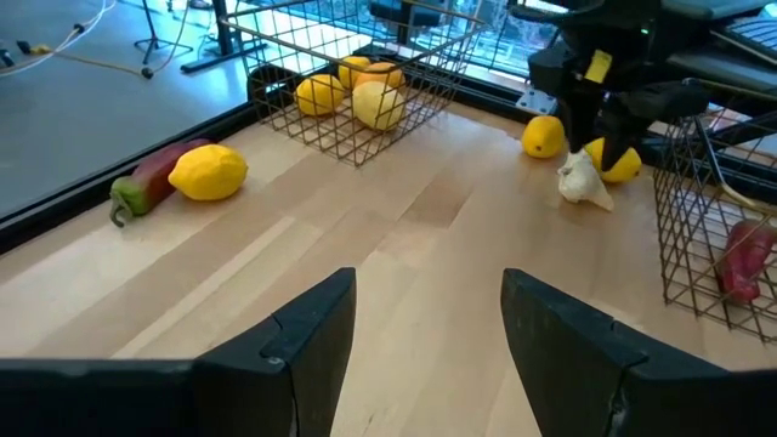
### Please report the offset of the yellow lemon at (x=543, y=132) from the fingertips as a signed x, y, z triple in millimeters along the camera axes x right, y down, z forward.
(178, -131, 380)

